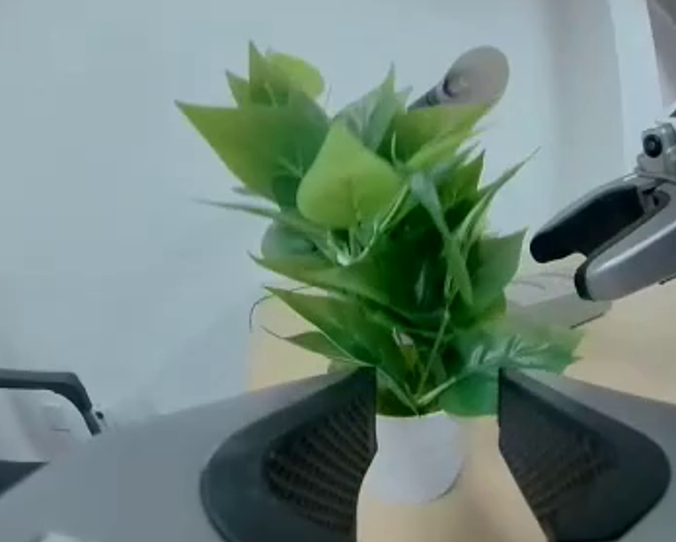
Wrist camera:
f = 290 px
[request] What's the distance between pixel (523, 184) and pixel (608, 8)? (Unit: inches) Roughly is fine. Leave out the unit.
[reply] 37
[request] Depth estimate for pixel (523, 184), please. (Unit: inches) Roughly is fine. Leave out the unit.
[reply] 35
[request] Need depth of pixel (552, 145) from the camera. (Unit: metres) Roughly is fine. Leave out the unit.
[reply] 0.89
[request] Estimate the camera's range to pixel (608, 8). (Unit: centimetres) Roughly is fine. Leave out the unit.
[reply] 58
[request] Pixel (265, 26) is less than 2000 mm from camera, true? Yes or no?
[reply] Yes
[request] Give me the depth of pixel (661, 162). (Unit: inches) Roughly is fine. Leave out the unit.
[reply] 4
